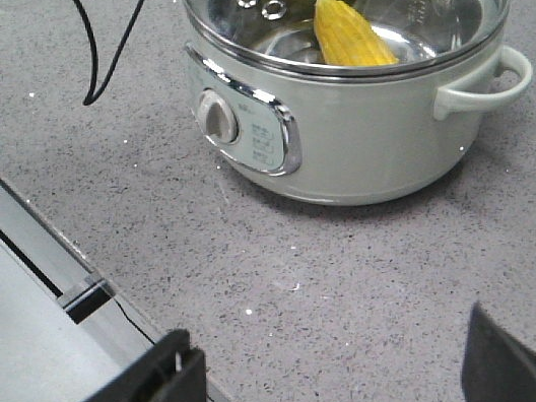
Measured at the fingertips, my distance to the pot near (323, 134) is 23 cm.
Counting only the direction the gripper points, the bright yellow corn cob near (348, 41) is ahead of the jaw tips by 33 cm.
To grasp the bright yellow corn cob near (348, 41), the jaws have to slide right.
